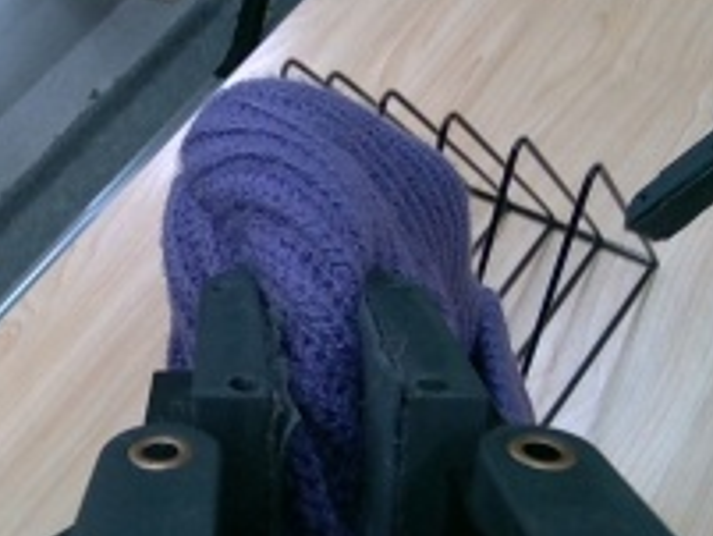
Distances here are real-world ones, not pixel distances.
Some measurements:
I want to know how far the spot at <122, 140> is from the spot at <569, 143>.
113.1 centimeters
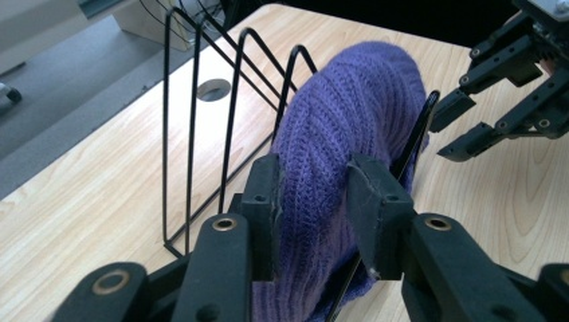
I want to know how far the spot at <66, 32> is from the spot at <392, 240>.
139.7 centimeters
